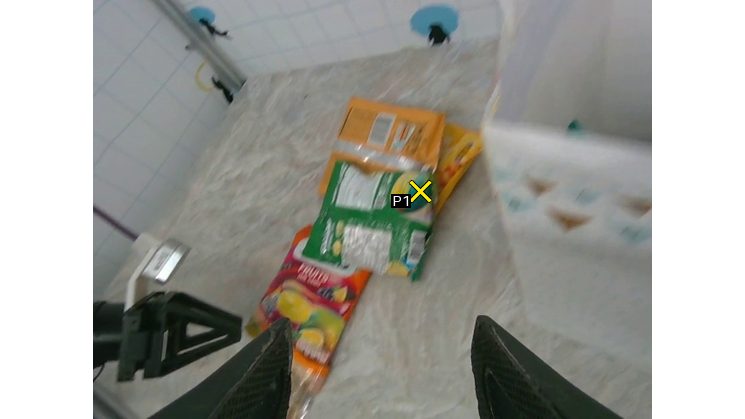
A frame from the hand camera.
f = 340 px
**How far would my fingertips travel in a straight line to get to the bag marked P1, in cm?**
30.3 cm

